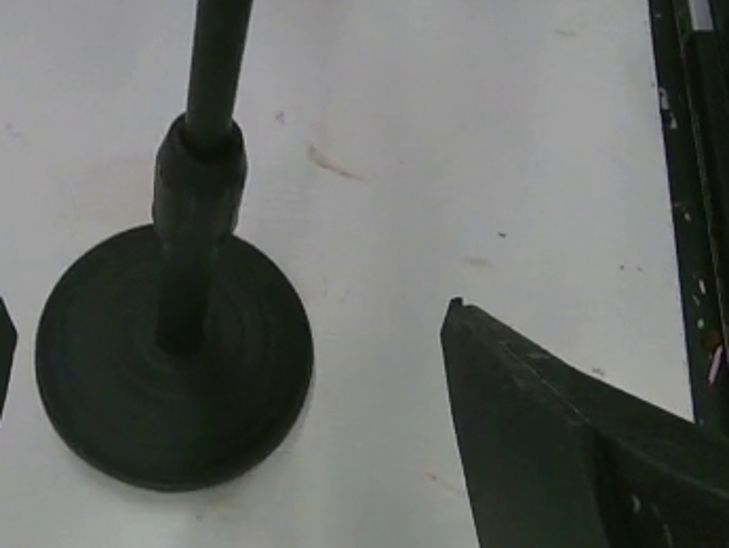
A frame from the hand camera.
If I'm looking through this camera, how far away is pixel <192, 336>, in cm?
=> 31.1cm
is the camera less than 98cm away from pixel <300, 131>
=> yep
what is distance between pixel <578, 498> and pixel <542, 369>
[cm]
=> 2.4cm
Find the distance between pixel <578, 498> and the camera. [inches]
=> 3.7in
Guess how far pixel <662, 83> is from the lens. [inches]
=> 16.6in
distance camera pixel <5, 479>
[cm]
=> 31.3cm
